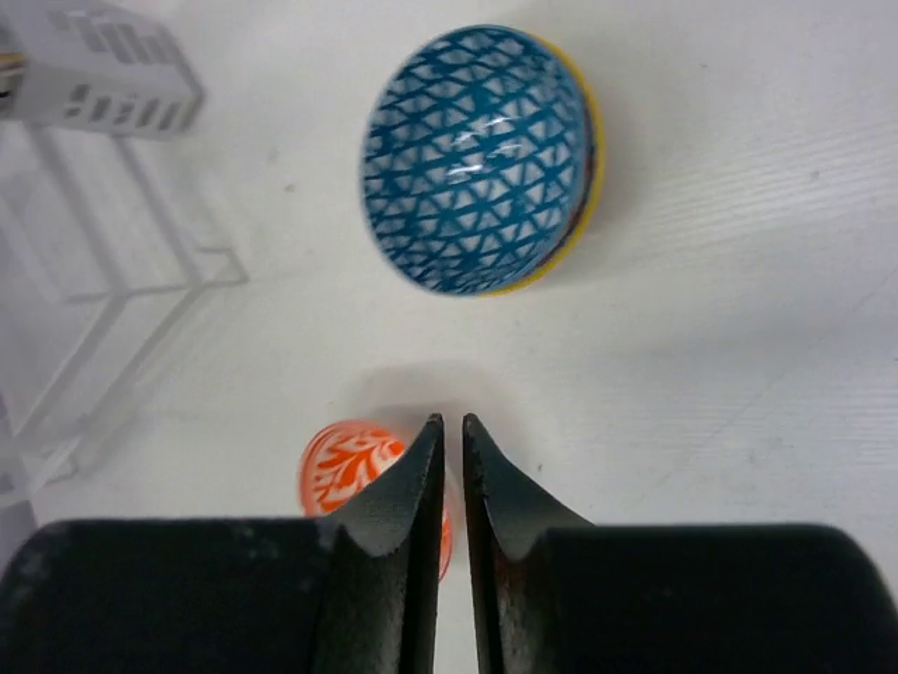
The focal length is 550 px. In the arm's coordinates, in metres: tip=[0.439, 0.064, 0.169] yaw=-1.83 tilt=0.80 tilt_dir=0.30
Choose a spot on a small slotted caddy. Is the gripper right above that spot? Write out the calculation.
Small slotted caddy: pixel (98, 84)
Spot straight below the gripper: (606, 320)
Error right in the picture ~ -0.319 m
Error up in the picture ~ 0.137 m
Picture right, in the arm's axes = (cos(yaw), sin(yaw)) = (cos(-1.83), sin(-1.83)) = (-0.256, -0.967)
Picture up, in the arm's axes = (-sin(yaw), cos(yaw)) = (0.967, -0.256)
Move = error right * picture right + error up * picture up = -0.319 * (-0.256, -0.967) + 0.137 * (0.967, -0.256) = (0.214, 0.273) m
New position = tip + move = (0.439, 0.064) + (0.214, 0.273) = (0.653, 0.337) m
Distance to move = sqrt(0.214**2 + 0.273**2) = 0.347 m
Lined up (within 0.02 m)? 0.347 >= 0.02, so no
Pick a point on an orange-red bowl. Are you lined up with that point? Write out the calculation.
Orange-red bowl: pixel (348, 471)
Spot straight below the gripper: (606, 320)
Error right in the picture ~ -0.155 m
Error up in the picture ~ -0.109 m
Picture right, in the arm's axes = (cos(yaw), sin(yaw)) = (cos(-1.83), sin(-1.83)) = (-0.256, -0.967)
Picture up, in the arm's axes = (-sin(yaw), cos(yaw)) = (0.967, -0.256)
Move = error right * picture right + error up * picture up = -0.155 * (-0.256, -0.967) + (-0.109) * (0.967, -0.256) = (-0.066, 0.178) m
New position = tip + move = (0.439, 0.064) + (-0.066, 0.178) = (0.373, 0.242) m
Distance to move = sqrt((-0.066)**2 + 0.178**2) = 0.190 m
Lined up (within 0.02 m)? 0.190 >= 0.02, so no
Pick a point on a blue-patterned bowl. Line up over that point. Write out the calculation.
Blue-patterned bowl: pixel (477, 157)
Spot straight below the gripper: (606, 320)
Error right in the picture ~ -0.061 m
Error up in the picture ~ 0.080 m
Picture right, in the arm's axes = (cos(yaw), sin(yaw)) = (cos(-1.83), sin(-1.83)) = (-0.256, -0.967)
Picture up, in the arm's axes = (-sin(yaw), cos(yaw)) = (0.967, -0.256)
Move = error right * picture right + error up * picture up = -0.061 * (-0.256, -0.967) + 0.080 * (0.967, -0.256) = (0.093, 0.039) m
New position = tip + move = (0.439, 0.064) + (0.093, 0.039) = (0.532, 0.103) m
Distance to move = sqrt(0.093**2 + 0.039**2) = 0.101 m
Already lined up (within 0.02 m)? 0.101 >= 0.02, so no
